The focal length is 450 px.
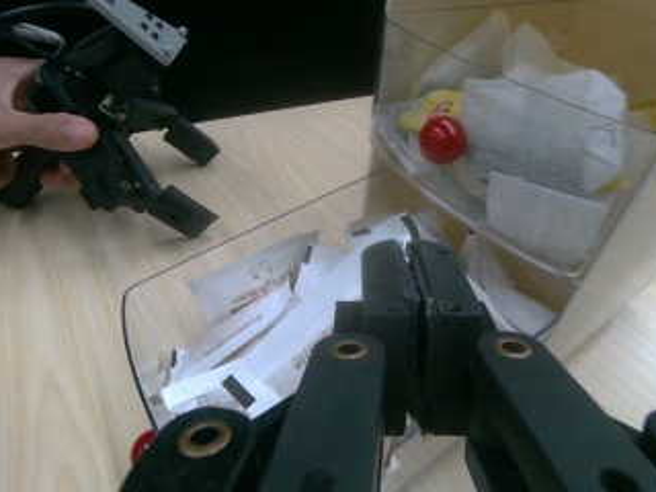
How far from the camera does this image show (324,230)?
24.0 cm

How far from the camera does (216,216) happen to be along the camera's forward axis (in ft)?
1.013

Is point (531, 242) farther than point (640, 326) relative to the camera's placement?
No

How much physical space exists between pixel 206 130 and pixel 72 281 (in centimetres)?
20.2

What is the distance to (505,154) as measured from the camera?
15.0cm

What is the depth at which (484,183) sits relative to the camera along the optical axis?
16.2 centimetres

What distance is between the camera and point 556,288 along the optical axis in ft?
0.622

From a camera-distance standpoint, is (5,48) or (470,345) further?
(5,48)

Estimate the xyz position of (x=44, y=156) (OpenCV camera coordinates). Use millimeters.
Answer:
(-181, -57, 299)

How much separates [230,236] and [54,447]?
0.513 ft

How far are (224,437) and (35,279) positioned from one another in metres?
0.273

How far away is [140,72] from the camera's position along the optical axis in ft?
0.884

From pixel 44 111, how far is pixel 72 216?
3.06 inches

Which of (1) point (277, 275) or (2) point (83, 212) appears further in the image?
(2) point (83, 212)

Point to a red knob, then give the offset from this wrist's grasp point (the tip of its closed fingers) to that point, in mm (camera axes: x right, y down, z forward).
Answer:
(443, 140), offset (23, -44, 43)

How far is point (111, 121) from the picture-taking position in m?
0.283

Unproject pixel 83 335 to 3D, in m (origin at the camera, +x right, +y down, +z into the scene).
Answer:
(-0.132, 0.048, 0.251)

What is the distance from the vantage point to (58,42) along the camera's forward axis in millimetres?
270
